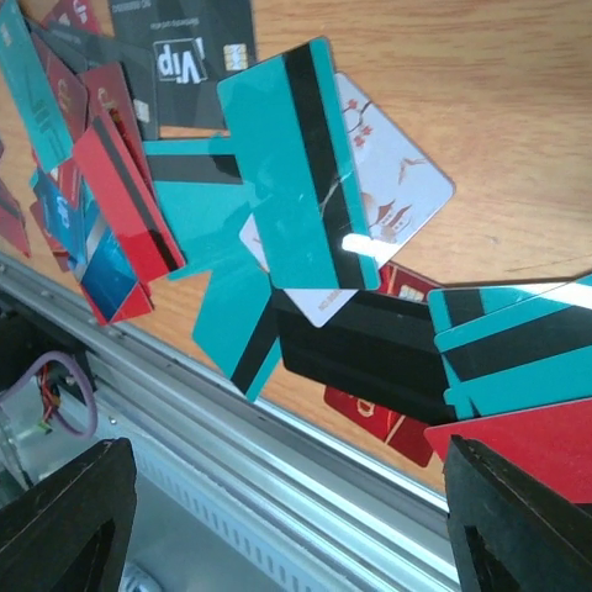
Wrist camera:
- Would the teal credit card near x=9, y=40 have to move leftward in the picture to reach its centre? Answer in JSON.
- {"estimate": "no"}
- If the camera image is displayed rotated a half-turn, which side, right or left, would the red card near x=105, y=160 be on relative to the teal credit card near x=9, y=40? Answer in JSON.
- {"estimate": "left"}
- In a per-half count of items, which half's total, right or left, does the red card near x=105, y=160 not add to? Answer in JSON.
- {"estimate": "right"}
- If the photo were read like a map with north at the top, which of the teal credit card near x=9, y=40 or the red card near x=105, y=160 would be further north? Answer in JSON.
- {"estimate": "the teal credit card"}
